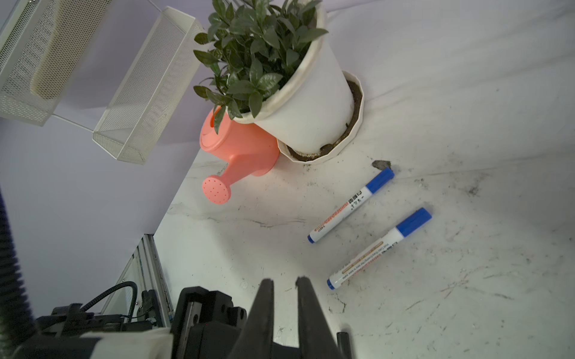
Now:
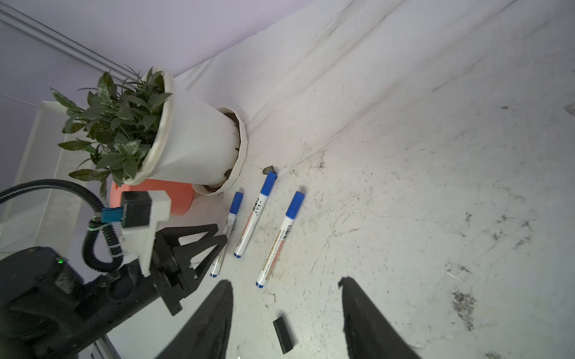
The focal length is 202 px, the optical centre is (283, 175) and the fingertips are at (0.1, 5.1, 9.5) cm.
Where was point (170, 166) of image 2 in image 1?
[283, 118]
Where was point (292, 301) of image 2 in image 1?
[368, 325]
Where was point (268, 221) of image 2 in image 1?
[362, 221]
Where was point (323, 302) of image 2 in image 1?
[416, 353]
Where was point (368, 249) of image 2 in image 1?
[521, 333]
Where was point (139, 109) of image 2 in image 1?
[283, 39]
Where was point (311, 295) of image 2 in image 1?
[399, 334]
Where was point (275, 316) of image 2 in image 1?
[339, 327]
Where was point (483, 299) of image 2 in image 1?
out of view
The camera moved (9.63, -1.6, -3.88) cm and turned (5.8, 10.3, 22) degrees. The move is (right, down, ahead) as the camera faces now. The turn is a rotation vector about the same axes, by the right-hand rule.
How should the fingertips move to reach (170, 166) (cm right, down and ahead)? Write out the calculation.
Same point in image 1: (283, 118)
Lens distortion: small
With the camera's turn undone = (283, 118) rotated by (-5.8, -10.3, -22) degrees = (230, 149)
Disparity in x = 230 - 170 = 60 px
Pixels from centre = 230 - 283 = -53 px
Depth = (focal length * move right - pixels from centre * move ahead) / disparity = (202 * 9.63 - (-53) * (-3.88)) / 60 = (1945.26 - 205.64) / 60 = 1739.62 / 60 = 29.0 cm
Right of the camera = (x - centre x) * depth / focal length = (170 - 283) * 29.0 / 202 = -16.2 cm
Down from the camera = (y - centre y) * depth / focal length = (166 - 175) * 29.0 / 202 = -1.3 cm
From the fingertips = (right, down, depth) - fingertips = (-16.2, -1.3, 29.0) - (0.1, 5.1, 9.5) = (-16.3, -6.4, 19.5) cm
Is that point where the fingertips would close? no
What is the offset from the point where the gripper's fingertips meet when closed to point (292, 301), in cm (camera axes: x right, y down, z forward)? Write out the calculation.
Same point in image 1: (368, 325)
Lens distortion: small
With the camera's turn undone = (368, 325) rotated by (-5.8, -10.3, -22) degrees = (385, 307)
Disparity in x = 385 - 292 = 93 px
Pixels from centre = 385 - 283 = 102 px
Depth = (focal length * move right - pixels from centre * move ahead) / disparity = (202 * 9.63 - 102 * (-3.88)) / 93 = (1945.26 - (-395.76)) / 93 = 2341.02 / 93 = 25.2 cm
Right of the camera ≈ 1.1 cm
Down from the camera ≈ 14.6 cm
From the fingertips = (right, down, depth) - fingertips = (1.1, 14.6, 25.2) - (0.1, 5.1, 9.5) = (1.0, 9.5, 15.7) cm
Is that point where the fingertips would close? no
